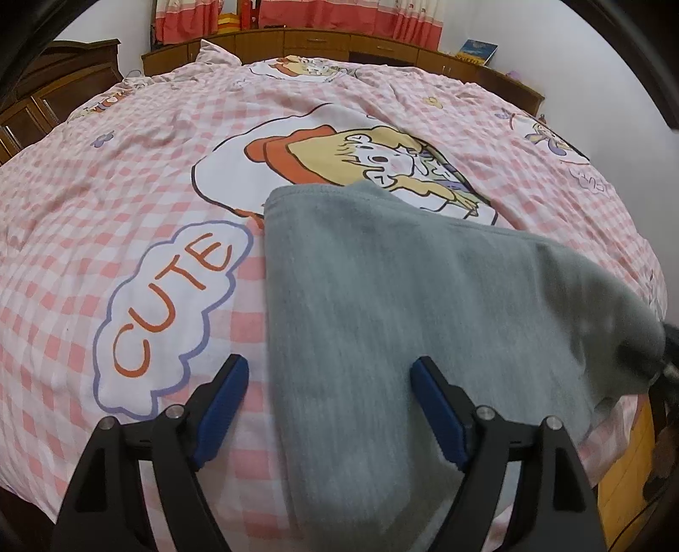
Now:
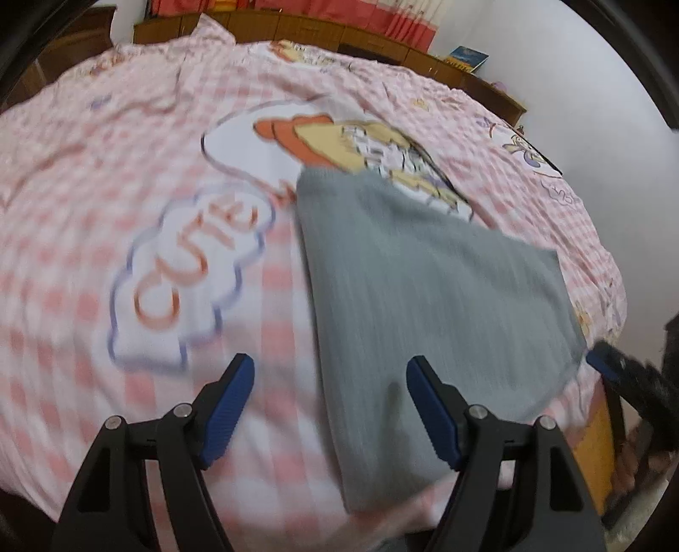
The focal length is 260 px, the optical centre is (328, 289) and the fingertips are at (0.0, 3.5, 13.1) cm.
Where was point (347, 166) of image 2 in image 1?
[342, 179]
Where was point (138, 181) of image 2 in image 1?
[129, 223]
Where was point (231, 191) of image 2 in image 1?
[210, 225]
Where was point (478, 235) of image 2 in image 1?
[489, 238]
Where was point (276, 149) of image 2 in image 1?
[265, 171]
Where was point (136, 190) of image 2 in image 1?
[126, 232]
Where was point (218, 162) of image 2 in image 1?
[204, 193]
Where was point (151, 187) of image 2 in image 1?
[137, 229]
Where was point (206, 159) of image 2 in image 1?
[195, 190]
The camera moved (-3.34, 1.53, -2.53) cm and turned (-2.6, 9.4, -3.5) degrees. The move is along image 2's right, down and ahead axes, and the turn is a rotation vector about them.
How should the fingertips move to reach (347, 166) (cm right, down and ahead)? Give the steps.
Same point in image 1: (342, 179)
Lens distortion: small
Without the rotation = (342, 179) rotated by (2.6, -9.4, 3.5) degrees = (306, 164)
Parallax in x = 306 - 347 = -41 px
Pixels from centre = 306 - 328 = -22 px
Depth = (focal length · move right - pixels from centre · move ahead) / parallax = (260 · (-3.34) - (-22) · (-2.53)) / (-41) = (-868.4 - 55.66) / (-41) = -924.06 / (-41) = 22.5 cm
Right of the camera ≈ 1.8 cm
Down from the camera ≈ -11.5 cm
Offset = (right, down, depth) - fingertips = (1.8, -11.5, 22.5) - (0.0, 3.5, 13.1) = (1.8, -15.0, 9.4) cm
Between the fingers? no
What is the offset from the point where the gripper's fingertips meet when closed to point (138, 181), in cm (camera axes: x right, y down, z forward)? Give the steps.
Same point in image 1: (129, 223)
Lens distortion: too large to triangulate
Depth by eye ≈ 16.7 cm
Right of the camera ≈ -16.5 cm
Down from the camera ≈ -9.3 cm
Offset = (right, down, depth) - fingertips = (-16.5, -9.3, 16.7) - (0.0, 3.5, 13.1) = (-16.5, -12.8, 3.6) cm
Between the fingers? no
